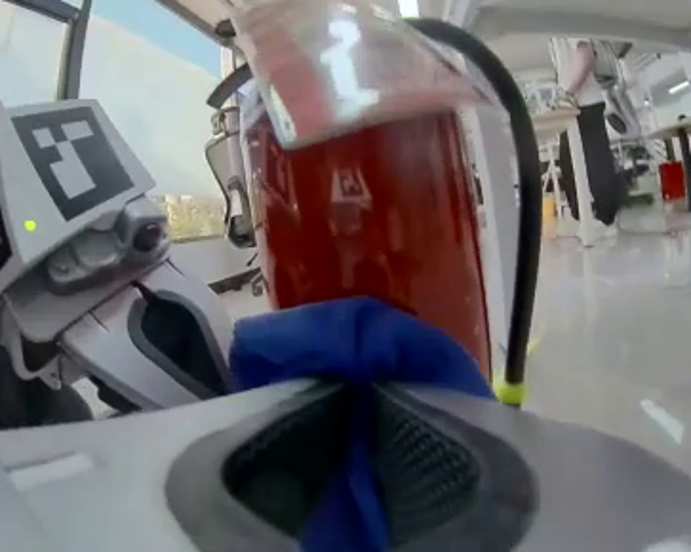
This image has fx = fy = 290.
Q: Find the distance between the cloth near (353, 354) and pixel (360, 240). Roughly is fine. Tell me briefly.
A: Roughly 5 cm in a straight line.
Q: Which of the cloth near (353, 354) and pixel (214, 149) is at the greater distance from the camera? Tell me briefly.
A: Pixel (214, 149), it's more distant.
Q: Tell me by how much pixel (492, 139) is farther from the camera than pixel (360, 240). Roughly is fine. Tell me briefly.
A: Depth difference is 36 cm.
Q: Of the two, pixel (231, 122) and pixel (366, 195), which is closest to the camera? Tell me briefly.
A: Pixel (366, 195), it seems.
